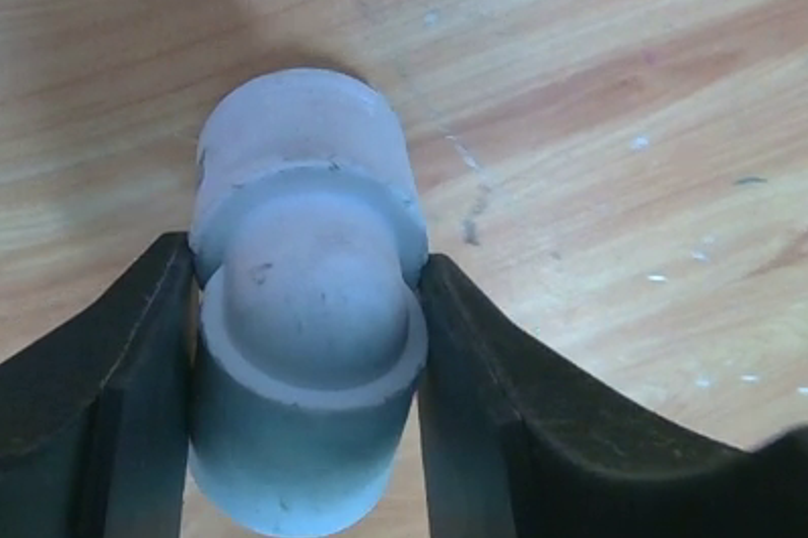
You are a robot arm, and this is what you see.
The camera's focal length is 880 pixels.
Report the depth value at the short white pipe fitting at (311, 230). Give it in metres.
0.123 metres
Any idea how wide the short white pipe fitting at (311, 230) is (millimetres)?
30 millimetres
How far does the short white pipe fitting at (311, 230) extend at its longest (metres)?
0.074 metres
